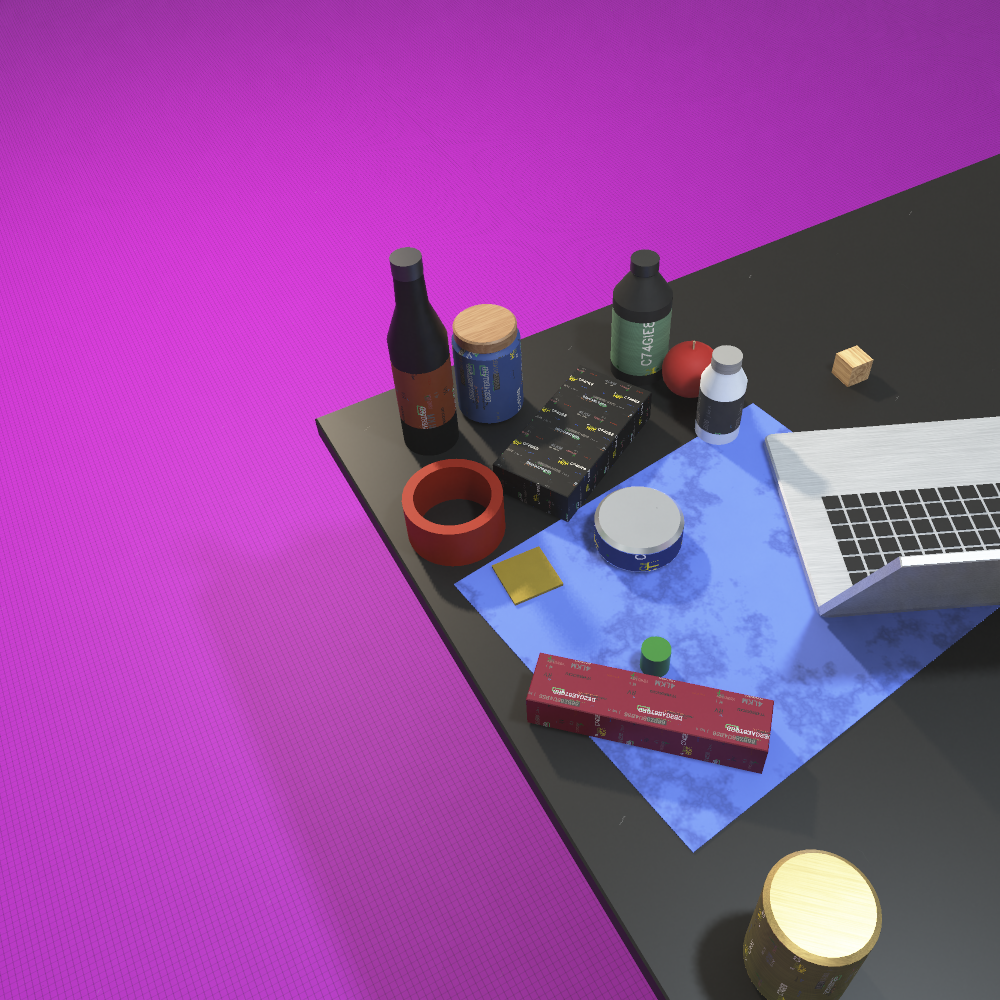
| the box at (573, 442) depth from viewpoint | 1033mm. |
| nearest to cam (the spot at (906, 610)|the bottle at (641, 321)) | The spot at (906, 610). |
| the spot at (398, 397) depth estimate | 1045mm. |
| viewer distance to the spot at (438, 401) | 1035mm. |
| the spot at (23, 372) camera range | 2196mm. |
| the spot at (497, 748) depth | 1545mm. |
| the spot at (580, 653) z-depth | 912mm. |
